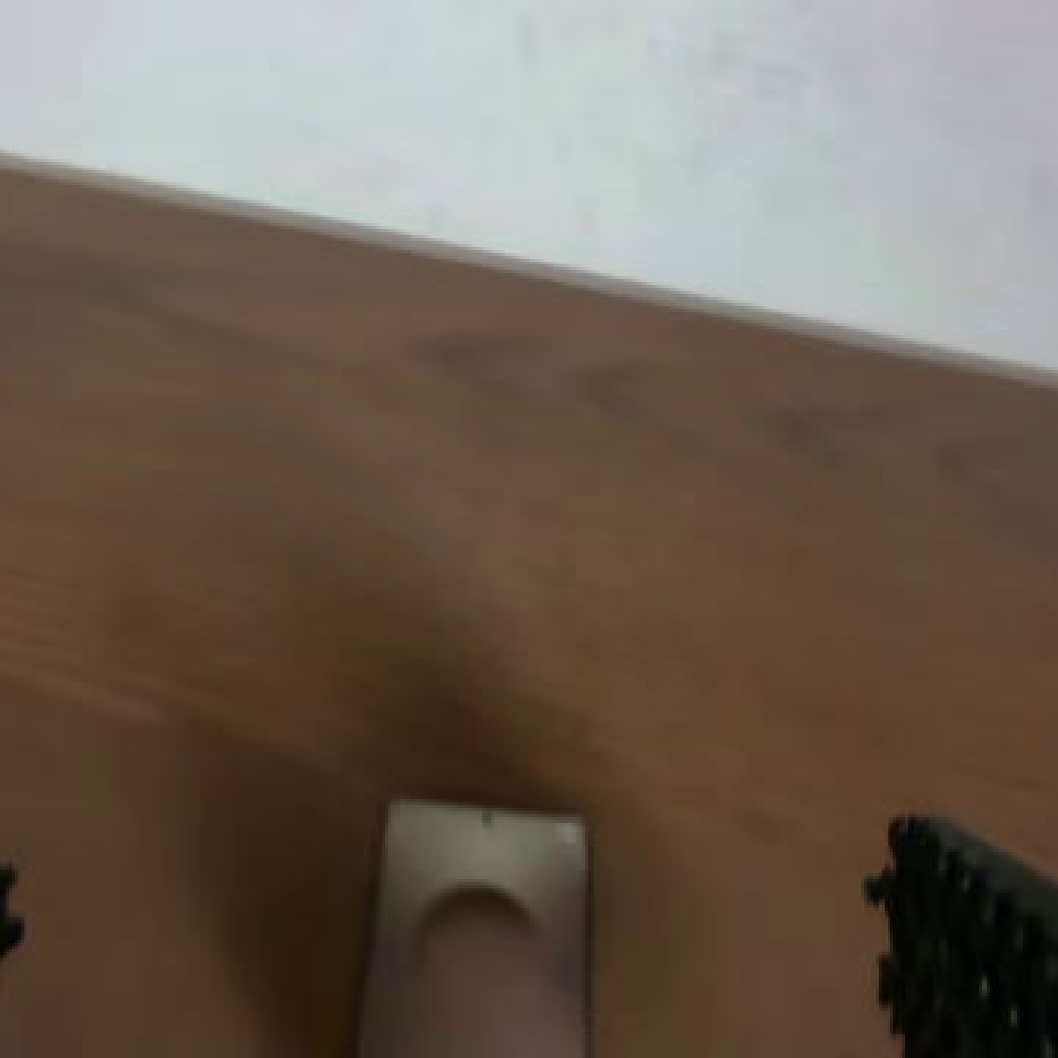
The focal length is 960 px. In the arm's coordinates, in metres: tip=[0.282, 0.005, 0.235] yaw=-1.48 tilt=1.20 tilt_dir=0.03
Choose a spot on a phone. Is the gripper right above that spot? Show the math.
Phone: pixel (480, 927)
Going straight down, the gripper lands: below the image
Gap right in the image: about 0.045 m
Gap up in the image: about 0.081 m
Image right, in the arm's axes = (cos(yaw), sin(yaw)) = (cos(-1.48), sin(-1.48)) = (0.091, -0.996)
Image up, in the arm's axes = (-sin(yaw), cos(yaw)) = (0.996, 0.091)
Move = gap right * image right + gap up * image up = 0.045 * (0.091, -0.996) + 0.081 * (0.996, 0.091) = (0.085, -0.037) m
Goal = tip + move = (0.282, 0.005) + (0.085, -0.037) = (0.367, -0.032) m
Distance to move = sqrt(0.085^2 + (-0.037)^2) = 0.093 m
Lined up (within 0.02 m)? 0.093 >= 0.02, so no
